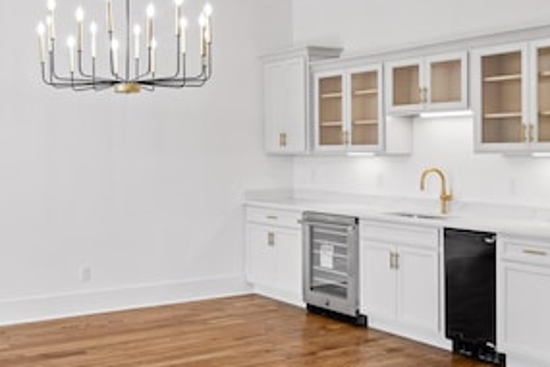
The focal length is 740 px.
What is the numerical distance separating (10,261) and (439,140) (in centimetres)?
348

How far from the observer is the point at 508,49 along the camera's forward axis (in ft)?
17.0

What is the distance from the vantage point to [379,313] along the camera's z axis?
574 cm

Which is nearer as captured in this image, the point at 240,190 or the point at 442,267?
the point at 442,267

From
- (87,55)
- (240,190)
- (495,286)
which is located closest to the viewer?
(495,286)

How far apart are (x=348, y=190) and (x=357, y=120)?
2.42 ft

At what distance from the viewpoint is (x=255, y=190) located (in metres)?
7.16

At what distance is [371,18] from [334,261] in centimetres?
212

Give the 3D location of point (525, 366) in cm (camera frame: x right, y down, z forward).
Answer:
(151, 111, 489)

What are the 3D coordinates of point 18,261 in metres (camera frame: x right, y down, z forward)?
(-2.03, 0.63, 5.65)

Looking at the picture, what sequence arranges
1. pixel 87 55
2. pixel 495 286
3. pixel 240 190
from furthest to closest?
pixel 240 190, pixel 87 55, pixel 495 286

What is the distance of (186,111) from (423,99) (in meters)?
2.08

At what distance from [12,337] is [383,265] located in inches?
110

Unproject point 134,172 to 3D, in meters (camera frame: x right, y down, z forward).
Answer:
(-1.22, -0.09, 6.32)

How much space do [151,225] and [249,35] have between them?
2.05 meters

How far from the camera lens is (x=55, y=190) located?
5.83 metres

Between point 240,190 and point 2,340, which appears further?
point 240,190

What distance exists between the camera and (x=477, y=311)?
505 cm

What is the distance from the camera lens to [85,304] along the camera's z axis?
6.02m

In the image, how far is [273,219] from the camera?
22.0 feet

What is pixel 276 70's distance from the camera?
22.9 ft

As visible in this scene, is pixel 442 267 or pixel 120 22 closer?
pixel 442 267

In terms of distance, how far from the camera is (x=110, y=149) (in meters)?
6.17
